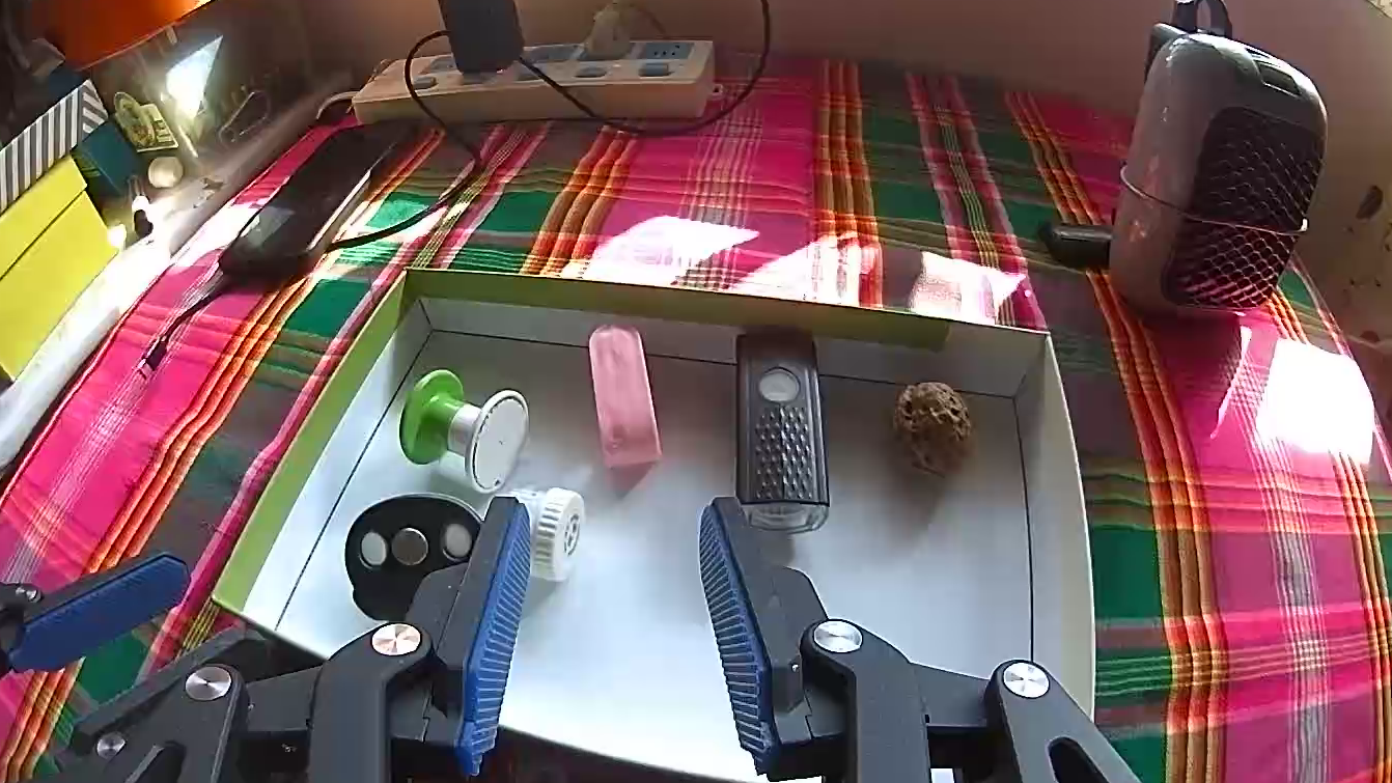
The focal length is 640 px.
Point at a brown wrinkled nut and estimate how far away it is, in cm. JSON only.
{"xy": [933, 421], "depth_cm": 17.5}
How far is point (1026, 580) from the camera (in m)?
0.160
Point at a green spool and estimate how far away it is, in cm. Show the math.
Pixel: (437, 397)
Endpoints: (413, 462), (447, 369)
Size in the image = √((447 - 413)² + (462 - 369)²) = 99 px
Actual size ≈ 3.3 cm
Depth = focal length × actual size / size in the image = 640 × 3.3 / 99 = 21.3 cm
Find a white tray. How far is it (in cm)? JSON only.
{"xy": [967, 570], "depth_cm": 16.7}
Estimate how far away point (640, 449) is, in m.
0.197
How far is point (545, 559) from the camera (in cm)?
17.0
